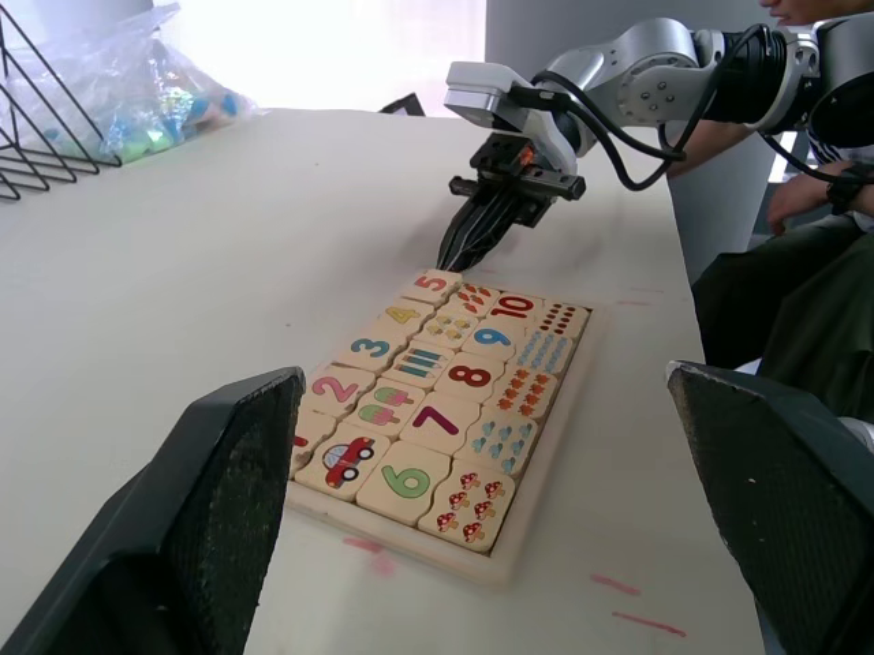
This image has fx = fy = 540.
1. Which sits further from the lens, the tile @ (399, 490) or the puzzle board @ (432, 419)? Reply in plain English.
In this photo, of the puzzle board @ (432, 419) and the tile @ (399, 490), the more distant one is the puzzle board.
